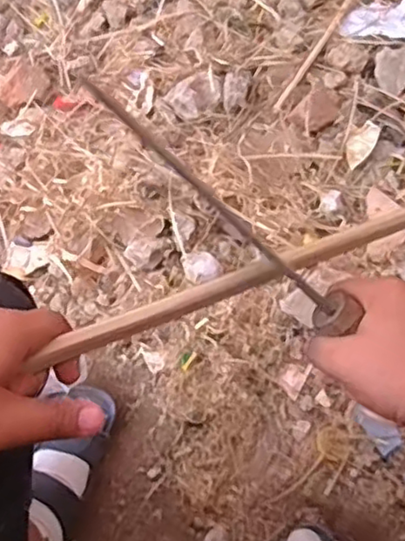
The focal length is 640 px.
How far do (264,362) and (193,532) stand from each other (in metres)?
0.210

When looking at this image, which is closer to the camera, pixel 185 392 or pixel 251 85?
pixel 185 392

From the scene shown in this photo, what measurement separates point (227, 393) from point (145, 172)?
12.10 inches

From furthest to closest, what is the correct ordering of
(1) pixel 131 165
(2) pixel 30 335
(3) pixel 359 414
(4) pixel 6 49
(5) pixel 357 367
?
(4) pixel 6 49 > (1) pixel 131 165 > (3) pixel 359 414 > (5) pixel 357 367 > (2) pixel 30 335

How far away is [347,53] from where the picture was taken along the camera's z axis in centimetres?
95.2

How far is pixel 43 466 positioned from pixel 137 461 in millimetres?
123

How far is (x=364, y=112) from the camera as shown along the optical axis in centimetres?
92.6

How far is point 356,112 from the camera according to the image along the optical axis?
36.45 inches

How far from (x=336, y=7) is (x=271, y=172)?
1.085 feet

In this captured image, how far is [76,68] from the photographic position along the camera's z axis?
95.2 centimetres

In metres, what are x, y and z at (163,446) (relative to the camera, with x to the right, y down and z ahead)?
(-0.047, 0.208, 0.781)

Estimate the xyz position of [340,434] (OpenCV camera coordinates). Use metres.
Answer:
(0.165, 0.193, 0.782)

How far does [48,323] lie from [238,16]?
2.515 ft

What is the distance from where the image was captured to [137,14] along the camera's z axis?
0.985 meters

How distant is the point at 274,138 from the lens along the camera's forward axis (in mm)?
900

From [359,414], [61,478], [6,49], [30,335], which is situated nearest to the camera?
[30,335]

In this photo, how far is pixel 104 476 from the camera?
0.776 metres

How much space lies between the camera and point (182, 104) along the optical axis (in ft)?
2.998

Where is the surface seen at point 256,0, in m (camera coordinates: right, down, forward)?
(0.088, -0.441, 1.007)

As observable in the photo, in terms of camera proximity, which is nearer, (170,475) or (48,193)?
(170,475)

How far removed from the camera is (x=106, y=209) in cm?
84.4

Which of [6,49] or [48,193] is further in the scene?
[6,49]

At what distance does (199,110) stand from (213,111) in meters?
0.022
